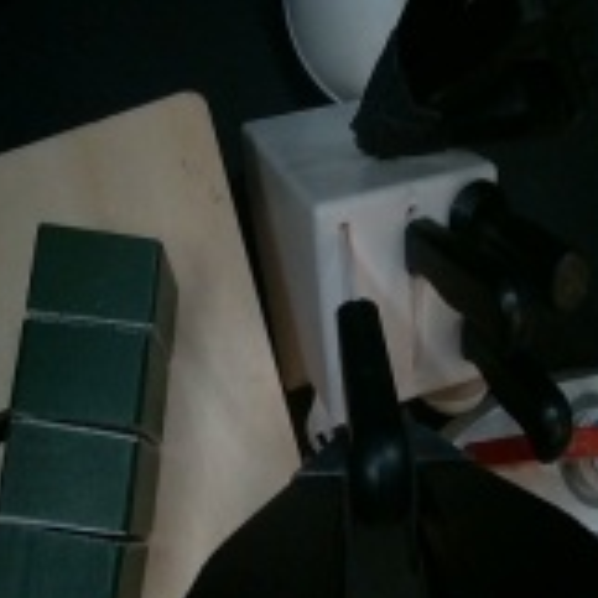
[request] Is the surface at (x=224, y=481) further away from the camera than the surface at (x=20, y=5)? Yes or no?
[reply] No
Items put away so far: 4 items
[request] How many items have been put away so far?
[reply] 4 items
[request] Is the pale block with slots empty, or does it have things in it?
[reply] It has things in it
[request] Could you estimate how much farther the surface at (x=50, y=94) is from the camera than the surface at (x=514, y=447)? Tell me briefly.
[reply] Around 7.7 cm, I think.
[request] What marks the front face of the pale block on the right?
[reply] It has narrow vertical slots cut into it.
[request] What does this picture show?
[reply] A dim view of a pale knife block with black-handled items in it, beside a light wooden board and a row of dark green blocks, with a dark gripper at the bottom edge.
